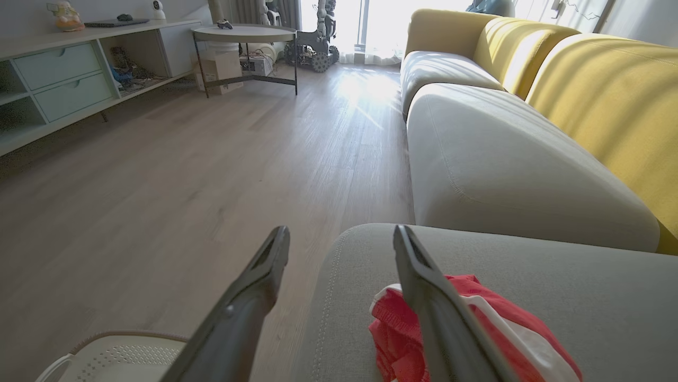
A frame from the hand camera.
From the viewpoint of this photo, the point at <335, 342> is 13.8 in away.
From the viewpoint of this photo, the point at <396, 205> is 44.9 in away.
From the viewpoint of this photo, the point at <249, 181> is 48.6 in away.
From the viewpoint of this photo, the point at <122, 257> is 33.8 in away.
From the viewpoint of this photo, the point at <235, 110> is 76.7 in away.
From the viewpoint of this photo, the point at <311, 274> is 32.9 in away.
